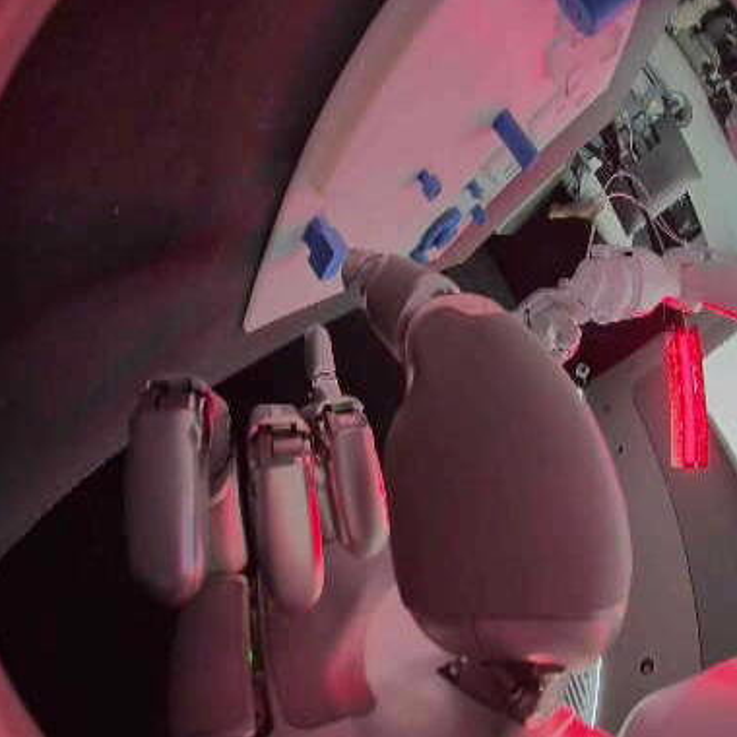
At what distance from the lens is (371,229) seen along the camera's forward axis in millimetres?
201

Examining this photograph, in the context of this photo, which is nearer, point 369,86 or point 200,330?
point 369,86

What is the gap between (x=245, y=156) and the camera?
0.09 metres

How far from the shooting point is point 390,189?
0.471 feet

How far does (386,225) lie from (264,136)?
0.474 feet

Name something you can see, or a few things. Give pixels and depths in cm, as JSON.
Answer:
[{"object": "small blue peg", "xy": [326, 247], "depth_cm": 13.8}]

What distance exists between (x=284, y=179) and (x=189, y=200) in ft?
0.15

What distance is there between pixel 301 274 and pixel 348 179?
0.281 feet

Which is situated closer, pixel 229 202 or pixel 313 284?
pixel 229 202

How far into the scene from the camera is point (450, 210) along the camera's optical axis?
28.4cm

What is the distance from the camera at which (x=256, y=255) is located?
0.14 metres

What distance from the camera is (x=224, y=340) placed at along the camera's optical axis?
183mm

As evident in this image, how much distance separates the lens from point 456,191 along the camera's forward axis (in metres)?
0.25

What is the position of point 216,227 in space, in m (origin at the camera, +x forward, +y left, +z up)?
(0.103, 0.070, 0.051)

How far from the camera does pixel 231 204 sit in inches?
3.93

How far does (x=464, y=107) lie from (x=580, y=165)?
5.129ft

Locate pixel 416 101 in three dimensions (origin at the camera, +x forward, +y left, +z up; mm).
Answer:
(92, -19, 95)

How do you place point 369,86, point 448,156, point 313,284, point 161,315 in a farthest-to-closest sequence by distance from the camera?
point 313,284 → point 448,156 → point 161,315 → point 369,86
